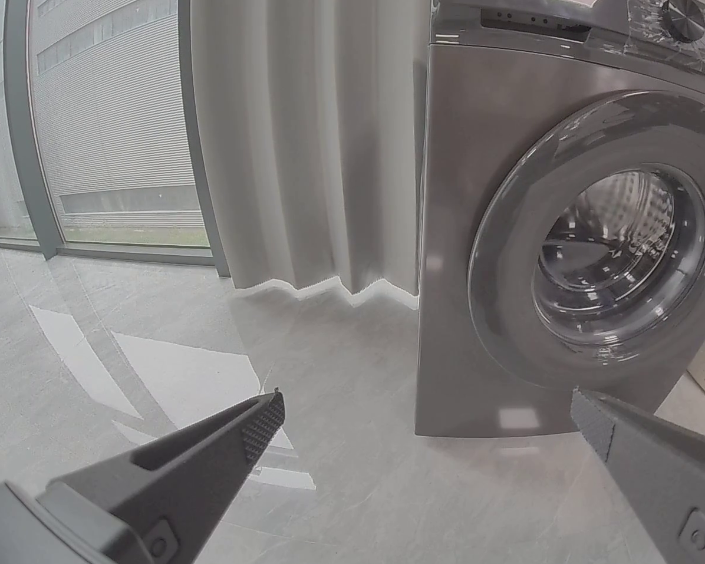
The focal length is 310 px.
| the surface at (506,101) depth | 10.0 inches |
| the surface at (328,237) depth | 40.7 inches |
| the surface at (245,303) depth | 44.3 inches |
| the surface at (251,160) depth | 35.9 inches |
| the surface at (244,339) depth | 38.0 inches |
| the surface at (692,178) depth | 8.9 inches |
